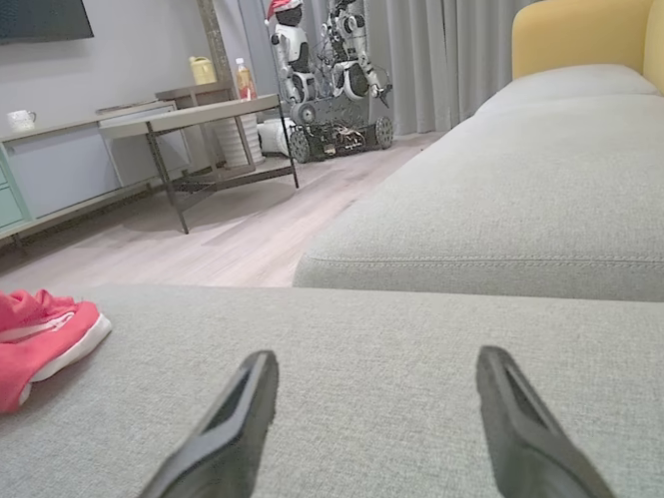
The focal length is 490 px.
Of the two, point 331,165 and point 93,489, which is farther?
point 331,165

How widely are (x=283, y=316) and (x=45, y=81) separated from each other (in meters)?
2.765

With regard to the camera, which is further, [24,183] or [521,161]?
[24,183]

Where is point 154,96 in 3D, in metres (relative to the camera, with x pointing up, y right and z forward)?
(0.904, -1.062, 3.219)

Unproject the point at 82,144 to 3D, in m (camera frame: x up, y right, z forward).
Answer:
(0.464, -1.127, 2.411)

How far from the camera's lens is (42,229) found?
8.187 feet

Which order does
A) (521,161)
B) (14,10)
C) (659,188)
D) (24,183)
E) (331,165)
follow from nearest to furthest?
1. (659,188)
2. (521,161)
3. (24,183)
4. (14,10)
5. (331,165)

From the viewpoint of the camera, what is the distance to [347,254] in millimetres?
582

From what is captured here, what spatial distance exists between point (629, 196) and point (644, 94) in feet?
3.500

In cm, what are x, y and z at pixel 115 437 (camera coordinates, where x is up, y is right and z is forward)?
(-9.6, -11.0, 24.6)

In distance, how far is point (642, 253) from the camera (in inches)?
17.33

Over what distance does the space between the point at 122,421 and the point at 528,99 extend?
1544mm

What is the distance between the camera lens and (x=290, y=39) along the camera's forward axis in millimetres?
3584

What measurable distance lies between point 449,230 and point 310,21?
363.5cm

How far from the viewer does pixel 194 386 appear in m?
0.277

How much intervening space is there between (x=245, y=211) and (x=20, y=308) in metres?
2.004

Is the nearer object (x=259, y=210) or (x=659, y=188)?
(x=659, y=188)

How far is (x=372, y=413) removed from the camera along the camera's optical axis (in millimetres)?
221

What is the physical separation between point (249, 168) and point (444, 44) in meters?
1.540

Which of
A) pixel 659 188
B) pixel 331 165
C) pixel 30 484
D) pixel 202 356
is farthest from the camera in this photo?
pixel 331 165

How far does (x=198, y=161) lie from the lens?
3.345 m

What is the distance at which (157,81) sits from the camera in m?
3.260

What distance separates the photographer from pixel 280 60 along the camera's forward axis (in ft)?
11.856
